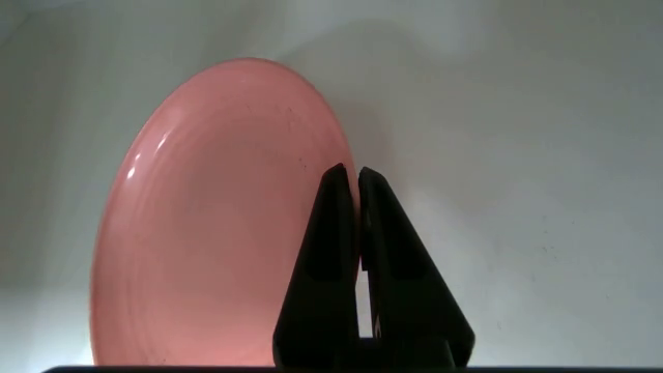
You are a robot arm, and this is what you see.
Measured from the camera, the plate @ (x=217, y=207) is 15.8 cm away.
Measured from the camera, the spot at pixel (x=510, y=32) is 17.8 cm away.
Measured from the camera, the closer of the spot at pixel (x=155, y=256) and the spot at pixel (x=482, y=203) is the spot at pixel (x=482, y=203).
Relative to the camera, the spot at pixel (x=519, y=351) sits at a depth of 11.7 cm.
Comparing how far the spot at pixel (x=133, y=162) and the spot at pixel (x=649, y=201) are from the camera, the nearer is the spot at pixel (x=649, y=201).
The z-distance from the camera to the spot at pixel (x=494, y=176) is 14.1 cm.
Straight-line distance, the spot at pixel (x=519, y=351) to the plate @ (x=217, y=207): 13.5 cm.
